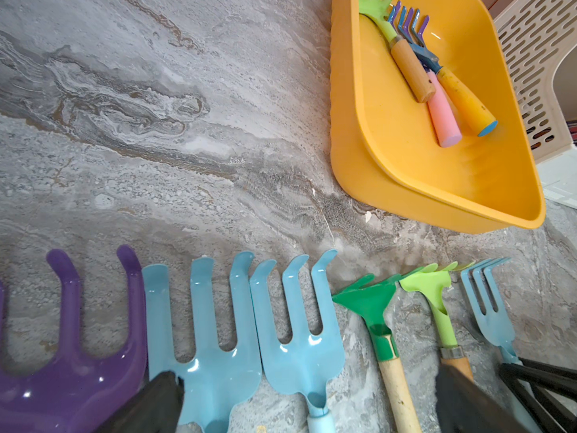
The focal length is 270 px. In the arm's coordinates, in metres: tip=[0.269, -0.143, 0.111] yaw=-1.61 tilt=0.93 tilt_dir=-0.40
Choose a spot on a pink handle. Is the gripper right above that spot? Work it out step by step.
Pink handle: pixel (444, 122)
Spot straight below the gripper: (246, 362)
Offset right in the picture: about 0.224 m
Offset up in the picture: about 0.252 m
Picture right, in the arm's axes = (cos(yaw), sin(yaw)) = (cos(-1.61), sin(-1.61)) = (-0.039, -0.999)
Picture up, in the arm's axes = (-sin(yaw), cos(yaw)) = (0.999, -0.039)
Move = offset right * picture right + offset up * picture up = 0.224 * (-0.039, -0.999) + 0.252 * (0.999, -0.039) = (0.243, -0.234) m
Goal = tip + move = (0.269, -0.143) + (0.243, -0.234) = (0.512, -0.377) m
Length of the move = sqrt(0.243^2 + (-0.234)^2) = 0.337 m
Lined up (within 0.02 m)? 0.337 >= 0.02, so no
